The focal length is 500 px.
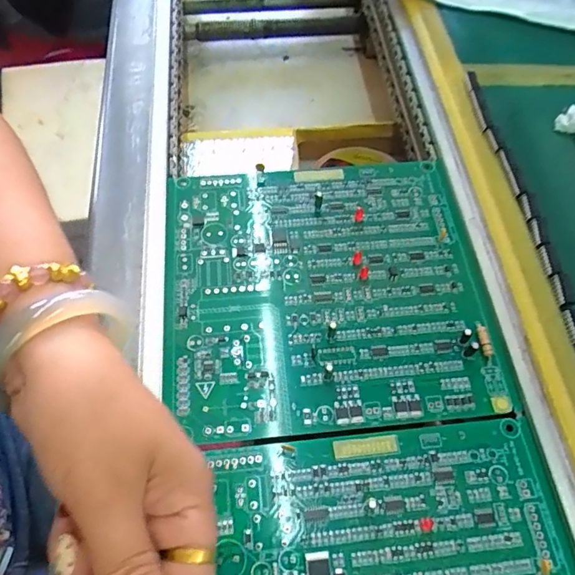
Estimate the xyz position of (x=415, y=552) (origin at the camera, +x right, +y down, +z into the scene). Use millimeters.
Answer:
(59, 123, 231)

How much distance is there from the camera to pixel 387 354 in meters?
0.278

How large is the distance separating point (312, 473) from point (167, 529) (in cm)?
8.8

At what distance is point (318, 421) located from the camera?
261mm

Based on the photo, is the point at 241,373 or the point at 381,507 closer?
the point at 381,507

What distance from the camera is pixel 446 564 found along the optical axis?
0.229m

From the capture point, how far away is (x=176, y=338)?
0.925 ft

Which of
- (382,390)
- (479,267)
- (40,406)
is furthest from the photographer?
(479,267)

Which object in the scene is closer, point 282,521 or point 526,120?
point 282,521

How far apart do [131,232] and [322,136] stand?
20.7cm

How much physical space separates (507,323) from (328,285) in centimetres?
10.3

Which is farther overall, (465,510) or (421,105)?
(421,105)

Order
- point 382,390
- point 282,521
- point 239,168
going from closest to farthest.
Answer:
point 282,521 → point 382,390 → point 239,168

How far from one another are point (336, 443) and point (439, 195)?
0.582ft

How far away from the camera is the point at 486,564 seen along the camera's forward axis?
22.9 cm

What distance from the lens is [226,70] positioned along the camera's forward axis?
0.564 m

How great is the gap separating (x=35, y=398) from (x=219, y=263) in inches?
5.90

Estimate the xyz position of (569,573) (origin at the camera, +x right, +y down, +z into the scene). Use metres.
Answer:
(0.129, 0.131, 0.228)

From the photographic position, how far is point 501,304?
285 millimetres

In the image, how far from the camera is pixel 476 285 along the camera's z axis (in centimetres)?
29.7

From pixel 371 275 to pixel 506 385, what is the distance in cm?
9.7

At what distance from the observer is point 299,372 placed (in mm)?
274

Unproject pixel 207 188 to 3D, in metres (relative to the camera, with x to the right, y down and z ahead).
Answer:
(-0.054, -0.068, 0.337)
